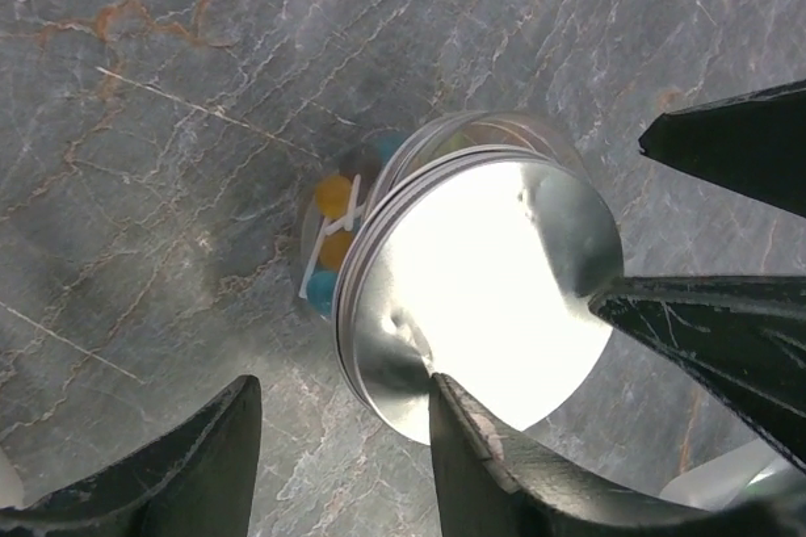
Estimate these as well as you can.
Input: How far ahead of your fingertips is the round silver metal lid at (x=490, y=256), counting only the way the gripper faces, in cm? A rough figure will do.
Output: 2 cm.
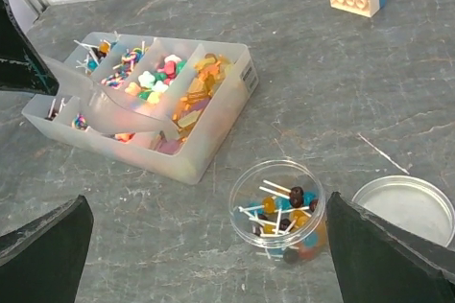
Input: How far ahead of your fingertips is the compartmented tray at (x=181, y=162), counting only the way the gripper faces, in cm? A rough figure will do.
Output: 19 cm.
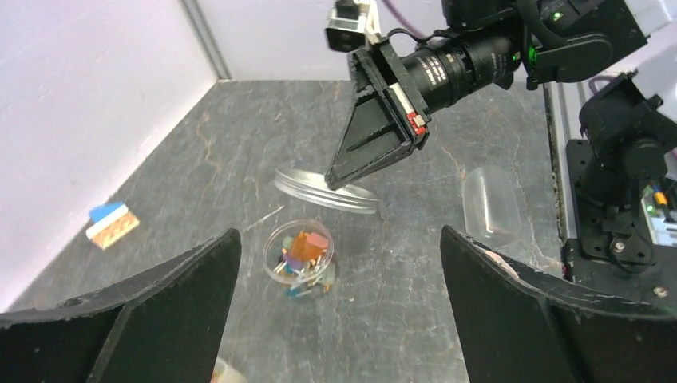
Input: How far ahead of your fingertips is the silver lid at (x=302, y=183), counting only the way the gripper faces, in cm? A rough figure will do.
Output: 11 cm.
